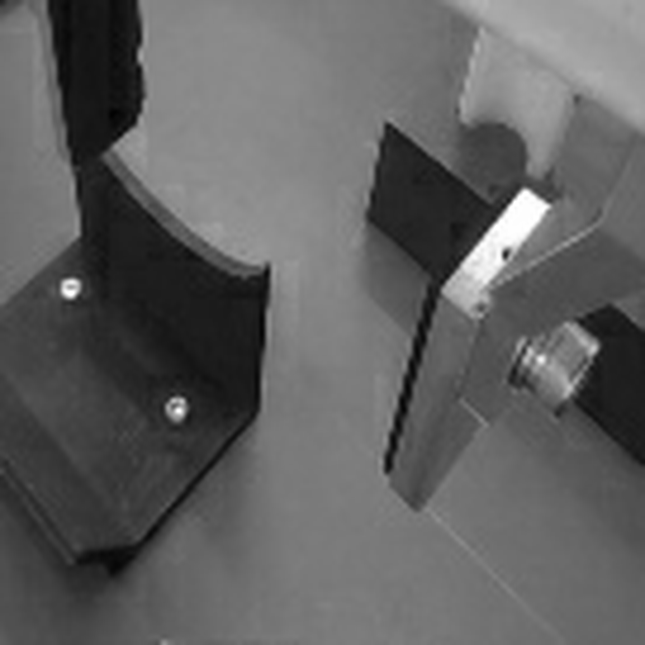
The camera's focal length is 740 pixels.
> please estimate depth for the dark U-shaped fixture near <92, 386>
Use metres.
0.329
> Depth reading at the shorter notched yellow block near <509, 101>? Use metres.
0.374
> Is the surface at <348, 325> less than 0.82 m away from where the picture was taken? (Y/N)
Y
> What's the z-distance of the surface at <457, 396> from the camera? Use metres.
0.122
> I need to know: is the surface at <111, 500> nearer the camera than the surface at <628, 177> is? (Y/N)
N
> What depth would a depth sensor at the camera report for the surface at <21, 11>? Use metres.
0.467
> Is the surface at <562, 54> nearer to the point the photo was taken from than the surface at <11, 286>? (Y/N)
Y
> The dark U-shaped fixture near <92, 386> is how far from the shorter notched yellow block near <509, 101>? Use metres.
0.220
